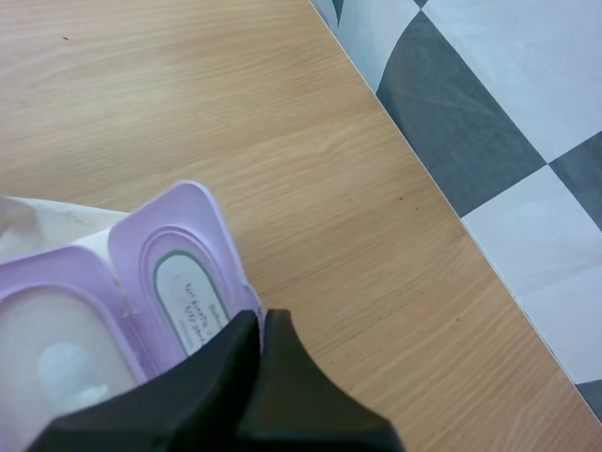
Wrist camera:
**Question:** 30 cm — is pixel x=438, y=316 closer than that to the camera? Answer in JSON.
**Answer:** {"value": true}

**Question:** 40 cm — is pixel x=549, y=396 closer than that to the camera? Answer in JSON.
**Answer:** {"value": true}

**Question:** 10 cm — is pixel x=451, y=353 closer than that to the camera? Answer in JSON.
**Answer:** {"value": false}

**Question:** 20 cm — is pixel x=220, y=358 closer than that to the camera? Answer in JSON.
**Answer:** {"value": true}

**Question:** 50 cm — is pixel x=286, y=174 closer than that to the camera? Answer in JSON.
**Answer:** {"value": true}

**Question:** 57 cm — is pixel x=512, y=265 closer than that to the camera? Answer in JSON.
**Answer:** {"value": true}

